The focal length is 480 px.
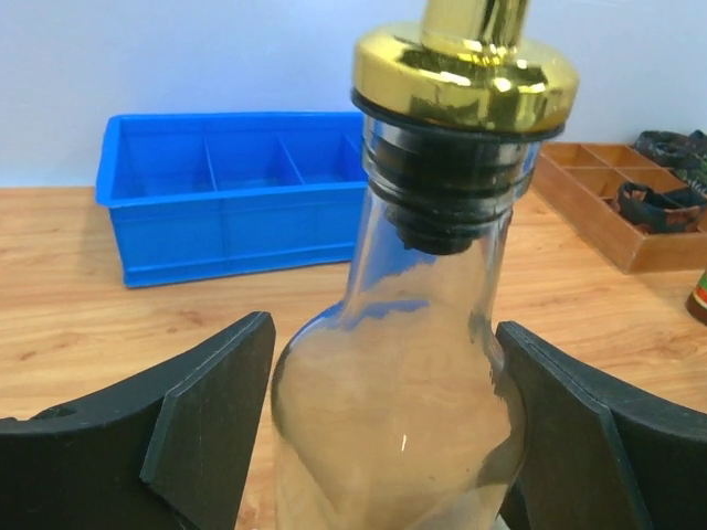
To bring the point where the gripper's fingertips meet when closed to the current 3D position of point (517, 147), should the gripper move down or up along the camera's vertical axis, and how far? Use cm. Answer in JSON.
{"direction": "up", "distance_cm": 3.8}

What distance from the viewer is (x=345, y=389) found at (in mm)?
100

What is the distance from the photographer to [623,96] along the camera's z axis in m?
0.673

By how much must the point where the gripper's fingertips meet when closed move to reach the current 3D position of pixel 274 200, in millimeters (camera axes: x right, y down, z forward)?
(-76, -75, 264)

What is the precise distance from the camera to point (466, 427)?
98 mm

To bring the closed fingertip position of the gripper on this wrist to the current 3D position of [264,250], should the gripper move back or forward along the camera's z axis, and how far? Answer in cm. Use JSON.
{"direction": "forward", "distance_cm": 29.3}

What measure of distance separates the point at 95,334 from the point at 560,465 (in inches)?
14.56

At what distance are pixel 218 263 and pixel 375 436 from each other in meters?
0.361

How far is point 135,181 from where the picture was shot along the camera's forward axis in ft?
1.777

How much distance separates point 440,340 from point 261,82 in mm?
528

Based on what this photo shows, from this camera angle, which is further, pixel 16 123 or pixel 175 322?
pixel 16 123

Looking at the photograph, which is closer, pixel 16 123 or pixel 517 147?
pixel 517 147

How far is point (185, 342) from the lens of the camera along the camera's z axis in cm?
37.5

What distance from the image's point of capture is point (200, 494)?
9.7 centimetres

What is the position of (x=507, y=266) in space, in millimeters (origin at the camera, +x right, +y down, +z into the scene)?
(164, 2, 496)

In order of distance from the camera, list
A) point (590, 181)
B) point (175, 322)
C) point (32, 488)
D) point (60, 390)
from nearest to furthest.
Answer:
point (32, 488), point (60, 390), point (175, 322), point (590, 181)

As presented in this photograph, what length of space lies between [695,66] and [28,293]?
87.7 cm

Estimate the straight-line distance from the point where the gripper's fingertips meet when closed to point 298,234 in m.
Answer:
0.304

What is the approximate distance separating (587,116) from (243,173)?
497mm

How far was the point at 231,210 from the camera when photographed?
40.6 cm

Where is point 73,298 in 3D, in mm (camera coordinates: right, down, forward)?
(-230, 28, 407)

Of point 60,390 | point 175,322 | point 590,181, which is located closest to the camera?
point 60,390

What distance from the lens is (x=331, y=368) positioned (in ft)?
0.339

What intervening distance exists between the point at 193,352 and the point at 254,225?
31.9 cm

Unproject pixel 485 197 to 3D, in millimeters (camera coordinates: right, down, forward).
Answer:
(21, -11, 75)

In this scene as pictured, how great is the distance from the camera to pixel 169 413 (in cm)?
8.3
